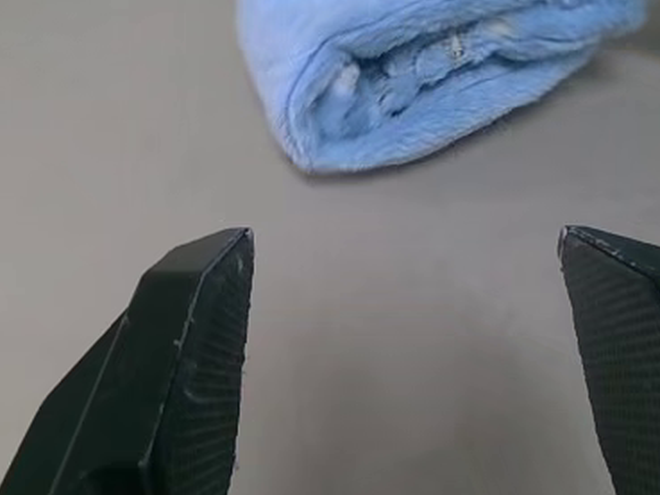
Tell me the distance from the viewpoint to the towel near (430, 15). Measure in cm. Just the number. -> 19.7
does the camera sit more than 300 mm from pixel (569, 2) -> no
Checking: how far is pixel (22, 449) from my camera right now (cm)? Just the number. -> 6.4
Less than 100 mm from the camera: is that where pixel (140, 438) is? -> yes
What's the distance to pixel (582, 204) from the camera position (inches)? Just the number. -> 8.4
